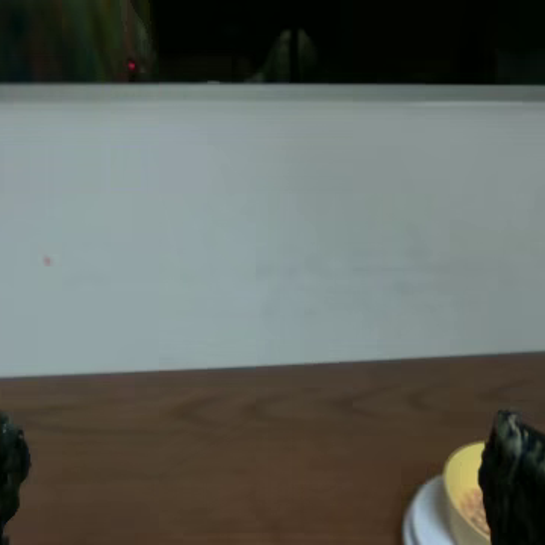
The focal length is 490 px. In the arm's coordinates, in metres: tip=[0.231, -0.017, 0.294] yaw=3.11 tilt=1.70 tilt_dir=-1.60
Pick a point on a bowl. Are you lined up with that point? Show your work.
Bowl: at (456, 479)
Where the gripper would land, going straight down: below the picture
Error right in the picture ≈ 0.160 m
Error up in the picture ≈ 0.243 m
Picture right, in the arm's axes = (cos(yaw), sin(yaw)) = (cos(3.11), sin(3.11)) = (-1.000, 0.032)
Picture up, in the arm's axes = (-sin(yaw), cos(yaw)) = (-0.032, -1.000)
Move = error right × picture right + error up × picture up = 0.160 × (-1.000, 0.032) + 0.243 × (-0.032, -1.000) = (-0.168, -0.238) m
Goal = tip + move = (0.231, -0.017) + (-0.168, -0.238) = (0.063, -0.255) m
Distance to move = √((-0.168)² + (-0.238)²) = 0.291 m
Lined up (within 0.02 m)? 0.291 ≥ 0.02, so no
